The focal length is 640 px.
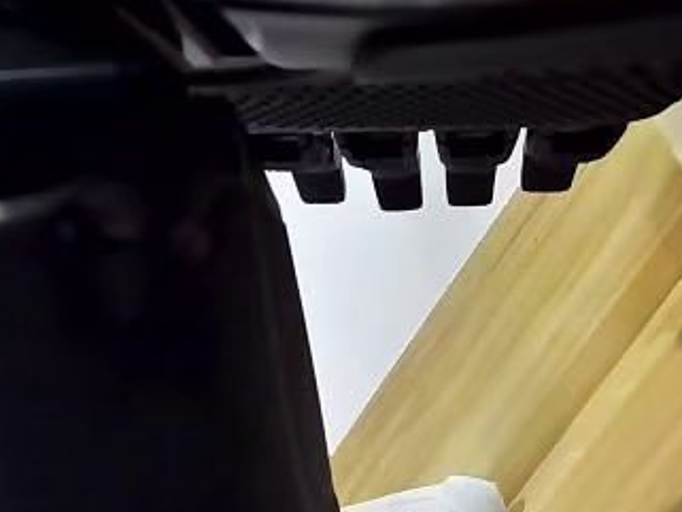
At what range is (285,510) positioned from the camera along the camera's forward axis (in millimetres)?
63

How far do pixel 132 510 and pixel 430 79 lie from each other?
4.9cm

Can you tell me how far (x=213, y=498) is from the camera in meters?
0.06

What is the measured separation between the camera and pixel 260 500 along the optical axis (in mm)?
60

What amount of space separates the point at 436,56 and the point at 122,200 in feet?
0.10

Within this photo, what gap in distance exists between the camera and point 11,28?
0.176 feet

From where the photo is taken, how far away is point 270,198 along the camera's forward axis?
2.59 inches

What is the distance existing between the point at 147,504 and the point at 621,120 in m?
0.07

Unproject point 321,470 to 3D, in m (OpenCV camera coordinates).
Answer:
(-0.002, 0.025, 0.072)

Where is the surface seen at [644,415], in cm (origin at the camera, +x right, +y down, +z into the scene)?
(6.3, 3.3, 12.4)

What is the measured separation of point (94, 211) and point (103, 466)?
0.069 feet

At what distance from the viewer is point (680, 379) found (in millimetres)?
116

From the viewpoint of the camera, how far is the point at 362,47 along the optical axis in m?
0.06

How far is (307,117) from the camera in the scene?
0.243 feet

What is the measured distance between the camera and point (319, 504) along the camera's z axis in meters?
0.07

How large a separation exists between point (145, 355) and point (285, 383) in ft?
0.05

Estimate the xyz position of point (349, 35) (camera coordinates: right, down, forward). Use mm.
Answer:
(1, -19, 57)
